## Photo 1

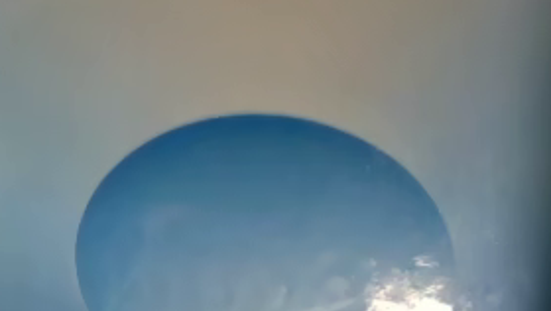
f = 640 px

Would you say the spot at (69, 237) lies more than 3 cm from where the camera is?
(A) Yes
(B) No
(A)
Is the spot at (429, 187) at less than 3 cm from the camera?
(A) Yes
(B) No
(B)
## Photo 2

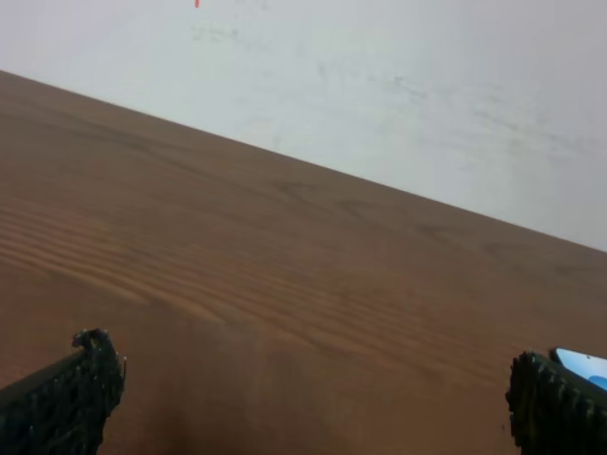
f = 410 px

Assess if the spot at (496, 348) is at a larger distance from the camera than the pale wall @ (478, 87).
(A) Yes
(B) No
(B)
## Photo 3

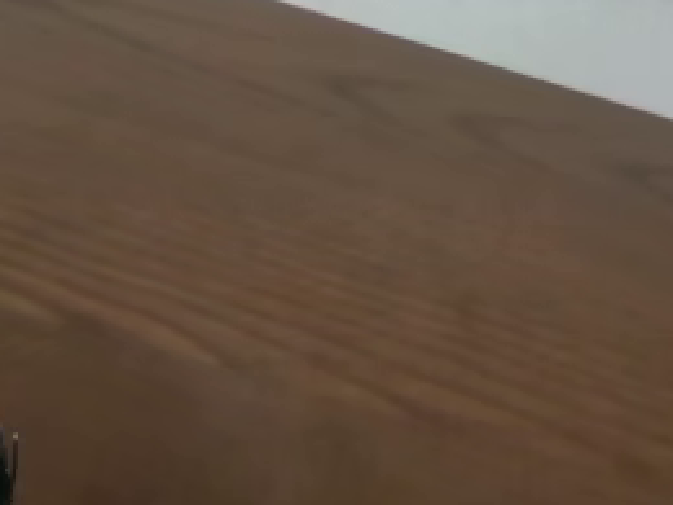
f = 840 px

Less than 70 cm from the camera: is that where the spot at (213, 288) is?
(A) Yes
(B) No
(A)
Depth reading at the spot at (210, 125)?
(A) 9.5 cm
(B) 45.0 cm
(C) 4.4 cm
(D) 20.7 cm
(B)
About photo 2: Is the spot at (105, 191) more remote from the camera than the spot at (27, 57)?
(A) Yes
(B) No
(B)
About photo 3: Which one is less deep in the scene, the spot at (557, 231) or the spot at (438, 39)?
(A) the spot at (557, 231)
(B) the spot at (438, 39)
(A)
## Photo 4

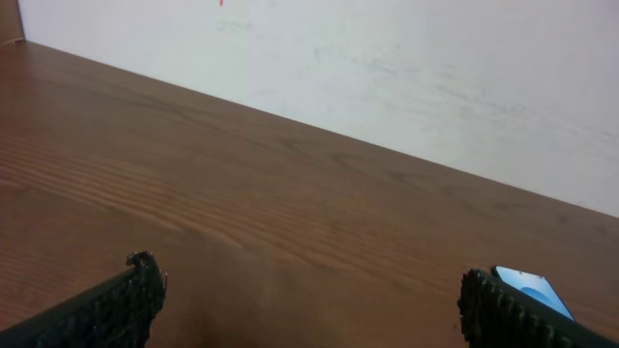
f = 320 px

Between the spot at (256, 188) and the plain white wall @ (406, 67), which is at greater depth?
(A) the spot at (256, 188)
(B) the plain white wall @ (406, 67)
(B)
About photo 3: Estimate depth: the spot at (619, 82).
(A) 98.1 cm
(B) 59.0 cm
(B)
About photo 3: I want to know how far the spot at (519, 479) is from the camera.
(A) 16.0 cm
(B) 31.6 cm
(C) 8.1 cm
(B)
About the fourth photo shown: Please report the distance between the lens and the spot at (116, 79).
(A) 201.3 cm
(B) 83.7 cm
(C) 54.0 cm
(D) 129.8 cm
(C)
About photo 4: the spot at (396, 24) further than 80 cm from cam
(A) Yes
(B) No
(B)
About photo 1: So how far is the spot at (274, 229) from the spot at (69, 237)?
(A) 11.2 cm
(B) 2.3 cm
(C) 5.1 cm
(B)
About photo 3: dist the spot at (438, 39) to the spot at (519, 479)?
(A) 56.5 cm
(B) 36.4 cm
(B)
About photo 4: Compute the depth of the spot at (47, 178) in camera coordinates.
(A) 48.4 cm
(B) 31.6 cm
(B)
